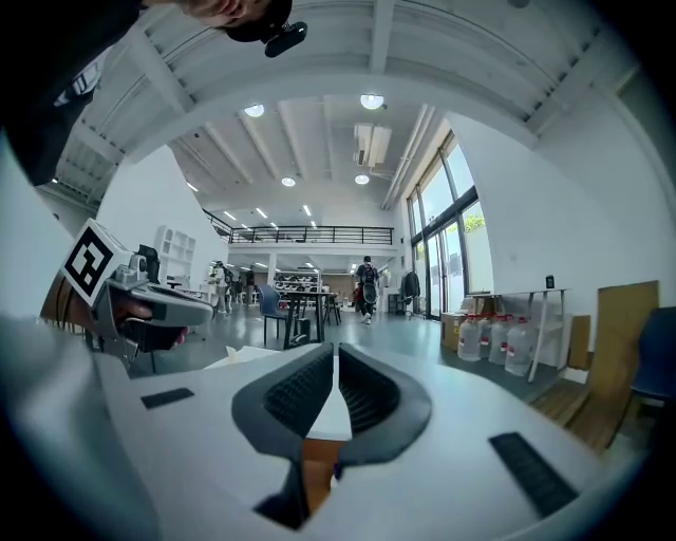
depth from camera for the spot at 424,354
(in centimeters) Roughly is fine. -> Close to 174 cm.
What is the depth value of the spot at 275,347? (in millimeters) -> Its depth is about 1865 mm.
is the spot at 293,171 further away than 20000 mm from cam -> no
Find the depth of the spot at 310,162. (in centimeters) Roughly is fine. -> Roughly 579 cm from the viewpoint.
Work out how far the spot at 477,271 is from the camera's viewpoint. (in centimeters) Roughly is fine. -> Estimated at 244 cm.
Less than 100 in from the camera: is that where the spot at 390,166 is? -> no
